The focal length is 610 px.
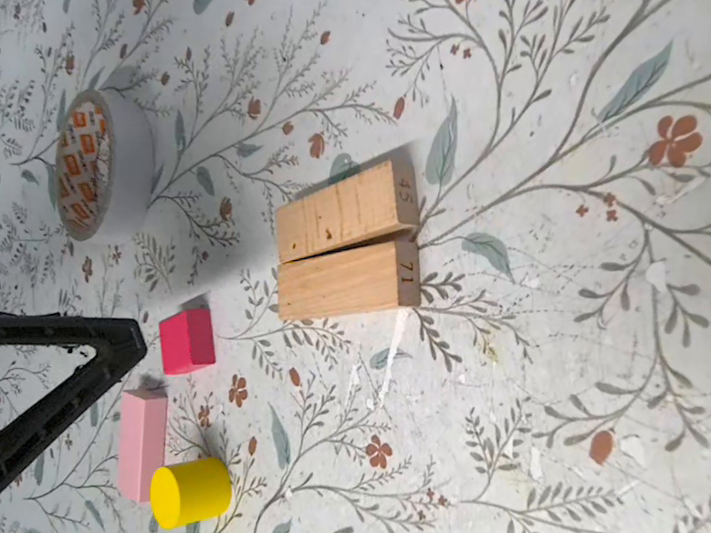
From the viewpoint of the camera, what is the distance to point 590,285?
0.199m

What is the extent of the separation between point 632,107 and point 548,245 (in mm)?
50

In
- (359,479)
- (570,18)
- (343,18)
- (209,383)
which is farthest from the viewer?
(209,383)

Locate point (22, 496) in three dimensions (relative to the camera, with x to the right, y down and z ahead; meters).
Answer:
(-0.278, 0.185, 0.550)

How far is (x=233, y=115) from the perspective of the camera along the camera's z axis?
353 mm

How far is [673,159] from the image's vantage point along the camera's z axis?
0.182 m

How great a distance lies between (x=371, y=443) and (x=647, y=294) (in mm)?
135

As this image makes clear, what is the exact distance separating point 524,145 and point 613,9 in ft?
0.164

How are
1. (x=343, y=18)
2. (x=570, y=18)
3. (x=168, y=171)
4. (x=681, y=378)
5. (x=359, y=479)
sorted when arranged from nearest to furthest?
(x=681, y=378), (x=570, y=18), (x=359, y=479), (x=343, y=18), (x=168, y=171)

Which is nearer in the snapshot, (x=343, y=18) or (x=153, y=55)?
(x=343, y=18)

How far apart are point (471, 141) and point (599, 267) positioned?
7.1 cm

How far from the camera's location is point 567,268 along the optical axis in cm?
20.5

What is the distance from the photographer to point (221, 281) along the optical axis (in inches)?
13.96

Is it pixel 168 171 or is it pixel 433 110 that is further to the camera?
pixel 168 171

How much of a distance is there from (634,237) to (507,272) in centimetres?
4.8

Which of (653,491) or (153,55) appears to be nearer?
(653,491)

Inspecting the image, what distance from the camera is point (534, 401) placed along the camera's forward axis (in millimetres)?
210

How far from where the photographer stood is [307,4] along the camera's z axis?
0.314 meters

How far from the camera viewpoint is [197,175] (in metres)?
0.377

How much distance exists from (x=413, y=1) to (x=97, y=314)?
316 mm

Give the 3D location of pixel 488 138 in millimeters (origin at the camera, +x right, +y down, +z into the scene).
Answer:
(52, -45, 233)

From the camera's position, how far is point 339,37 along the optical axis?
0.295 metres

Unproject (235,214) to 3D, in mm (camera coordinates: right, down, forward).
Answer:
(-62, -25, 347)
